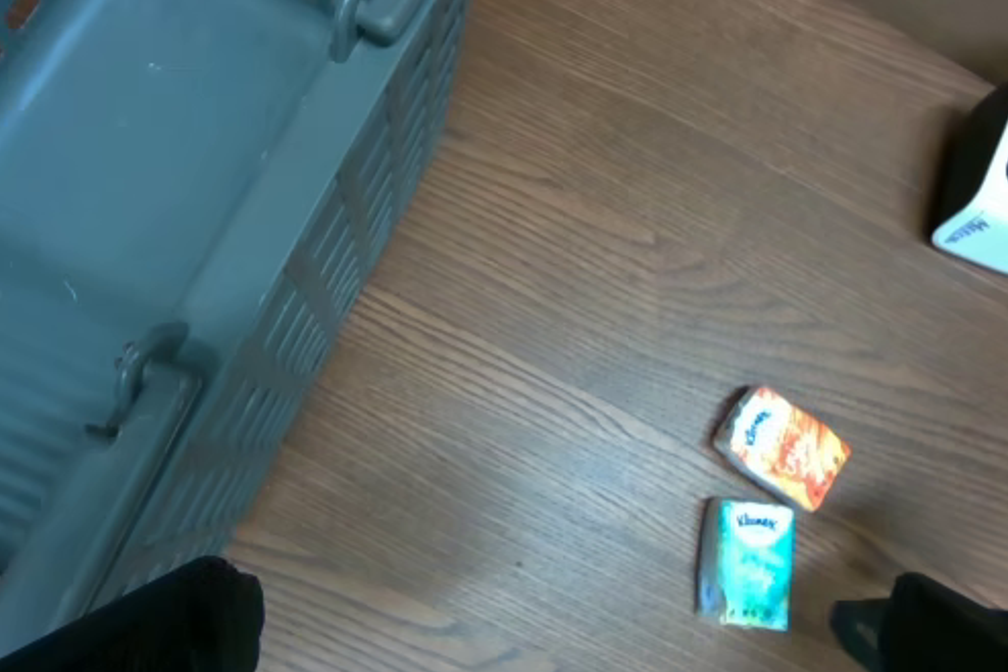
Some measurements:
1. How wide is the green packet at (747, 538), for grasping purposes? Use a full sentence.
The green packet at (747, 538) has a width of 5.4 cm.
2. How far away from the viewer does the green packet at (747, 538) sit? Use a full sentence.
The green packet at (747, 538) appears at a camera distance of 40.7 cm.
